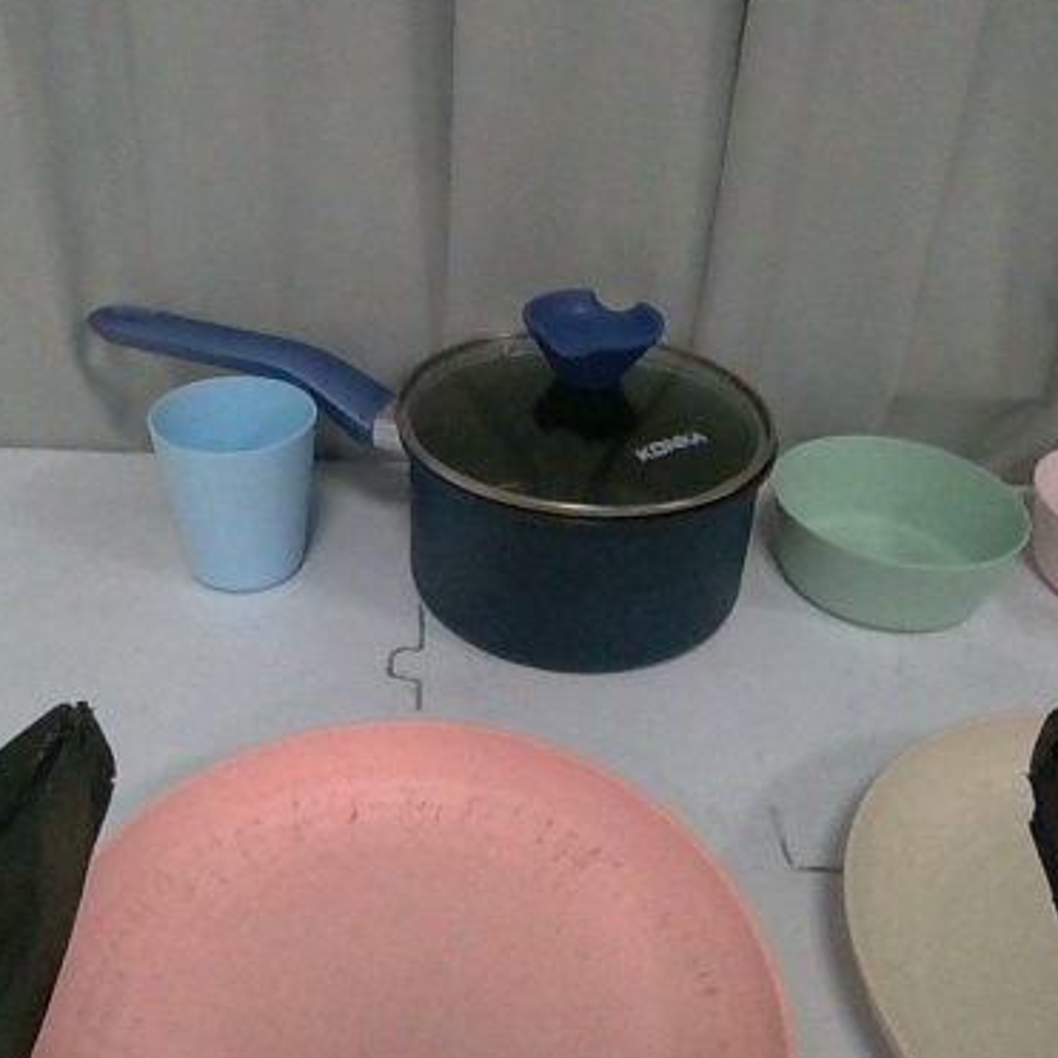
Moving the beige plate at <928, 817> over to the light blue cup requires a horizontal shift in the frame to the left.
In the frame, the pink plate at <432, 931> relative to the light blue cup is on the right.
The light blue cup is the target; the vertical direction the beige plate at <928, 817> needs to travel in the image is up.
